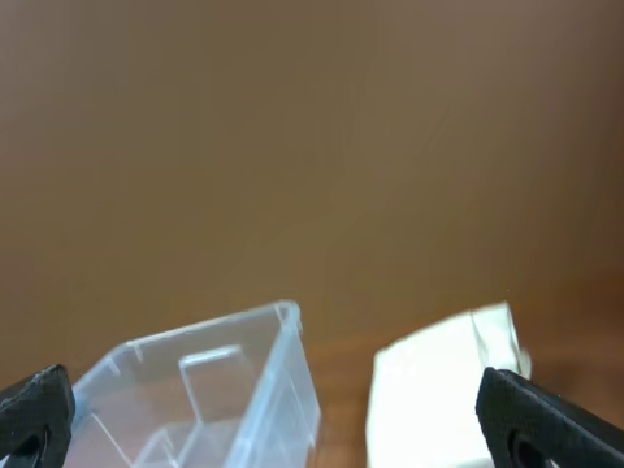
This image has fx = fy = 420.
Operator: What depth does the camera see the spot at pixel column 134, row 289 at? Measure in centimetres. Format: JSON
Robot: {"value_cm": 67.7}
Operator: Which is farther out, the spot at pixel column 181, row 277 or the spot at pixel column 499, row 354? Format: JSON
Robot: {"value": "spot at pixel column 181, row 277"}
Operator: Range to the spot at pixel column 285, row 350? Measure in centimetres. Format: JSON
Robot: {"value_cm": 40.4}
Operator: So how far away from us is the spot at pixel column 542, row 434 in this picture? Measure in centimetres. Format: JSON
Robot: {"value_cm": 7.7}
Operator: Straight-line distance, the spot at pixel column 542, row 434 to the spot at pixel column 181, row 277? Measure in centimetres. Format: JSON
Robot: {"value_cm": 63.8}
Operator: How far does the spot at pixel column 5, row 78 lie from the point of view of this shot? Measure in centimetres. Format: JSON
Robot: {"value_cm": 59.1}
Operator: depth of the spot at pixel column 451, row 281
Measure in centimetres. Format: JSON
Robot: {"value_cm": 62.5}
